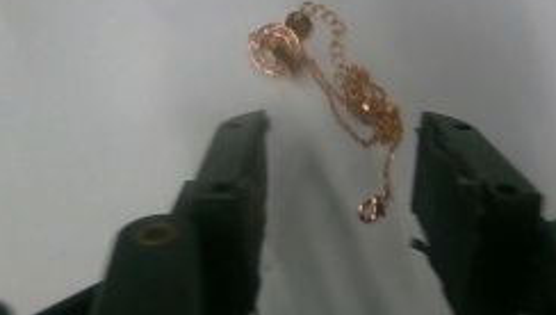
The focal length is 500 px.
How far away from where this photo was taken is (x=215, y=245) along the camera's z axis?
0.238 feet

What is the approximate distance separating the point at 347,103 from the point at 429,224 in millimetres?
42

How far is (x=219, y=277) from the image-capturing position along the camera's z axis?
0.241ft

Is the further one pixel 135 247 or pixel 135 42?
pixel 135 42

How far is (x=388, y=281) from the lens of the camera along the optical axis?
12.4cm

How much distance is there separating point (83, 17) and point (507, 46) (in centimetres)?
10.6

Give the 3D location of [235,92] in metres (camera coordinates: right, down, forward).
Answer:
(-0.010, -0.016, 0.121)

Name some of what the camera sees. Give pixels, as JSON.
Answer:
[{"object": "gold chain", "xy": [336, 83]}]

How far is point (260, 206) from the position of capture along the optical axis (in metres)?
0.09

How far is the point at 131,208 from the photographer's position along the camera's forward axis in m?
0.12

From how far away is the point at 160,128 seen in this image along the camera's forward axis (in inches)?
4.77

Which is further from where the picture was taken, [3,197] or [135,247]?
[3,197]

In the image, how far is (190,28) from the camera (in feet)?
0.40

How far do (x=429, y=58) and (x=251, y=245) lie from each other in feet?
0.24

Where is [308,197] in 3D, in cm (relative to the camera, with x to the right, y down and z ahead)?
(0.8, 1.0, 12.3)

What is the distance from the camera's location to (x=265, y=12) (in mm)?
121
